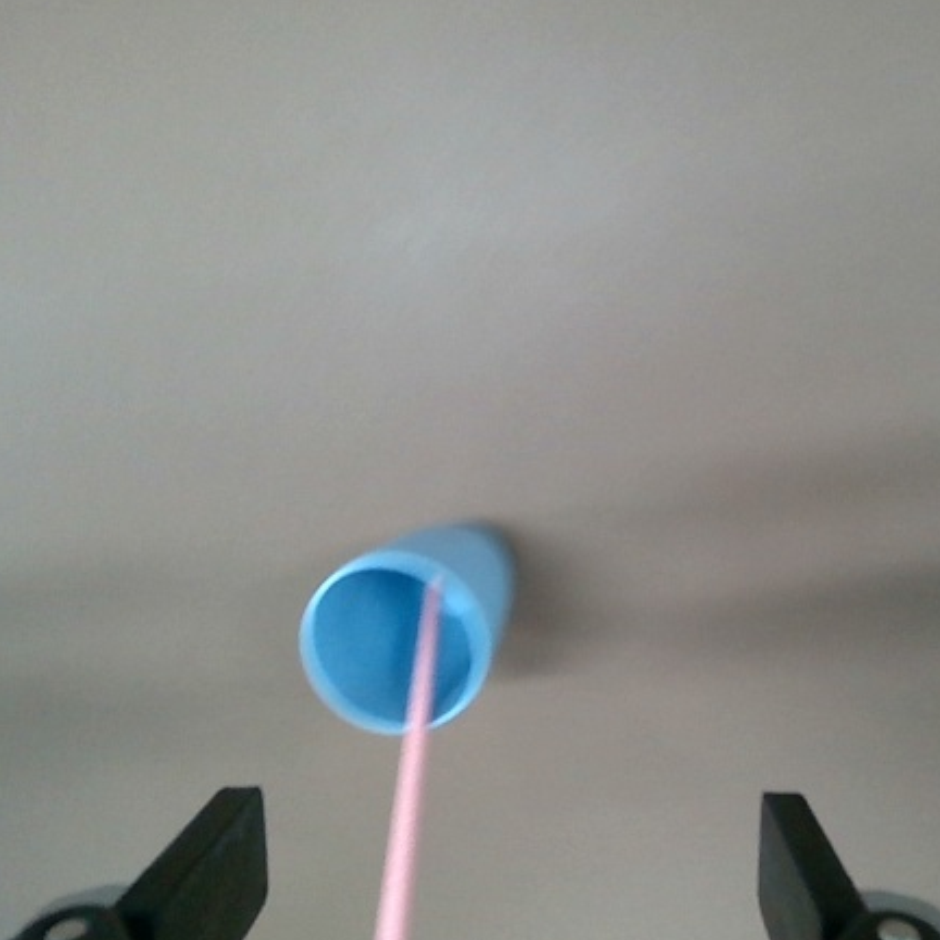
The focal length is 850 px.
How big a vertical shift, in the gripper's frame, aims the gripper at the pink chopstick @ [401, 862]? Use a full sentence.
Relative to where the jaws point in the wrist view, the pink chopstick @ [401, 862] is 10.4 centimetres down.
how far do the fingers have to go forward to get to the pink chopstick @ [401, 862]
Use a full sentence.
Looking down the gripper's axis, the fingertips are behind the pink chopstick @ [401, 862] by 16.5 centimetres.
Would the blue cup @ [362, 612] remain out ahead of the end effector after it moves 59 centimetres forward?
No.
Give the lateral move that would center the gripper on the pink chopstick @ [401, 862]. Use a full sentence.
With respect to the gripper tips, the lateral displacement of the pink chopstick @ [401, 862] is 5.9 centimetres to the left.
